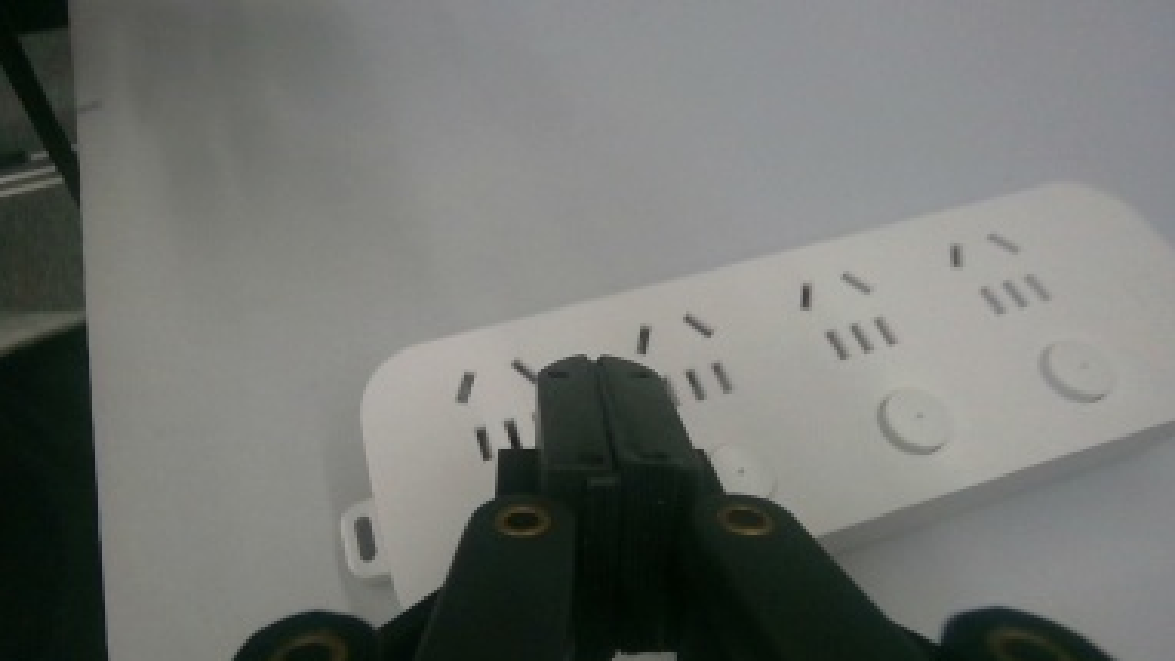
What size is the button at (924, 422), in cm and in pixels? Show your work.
True size: about 1.5 cm
Edge pixels: (881, 422), (951, 422)
Size in the image = 951 - 881 = 70 px
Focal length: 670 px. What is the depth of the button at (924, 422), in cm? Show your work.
Depth = focal length * true size / size in the image = 670 * 1.5 / 70 = 14.4 cm
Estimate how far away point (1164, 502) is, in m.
0.17
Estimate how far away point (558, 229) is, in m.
0.21
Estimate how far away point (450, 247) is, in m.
0.21
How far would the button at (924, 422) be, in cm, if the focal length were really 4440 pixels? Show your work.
Depth = focal length * true size / size in the image = 4440 * 1.5 / 70 = 95.1 cm
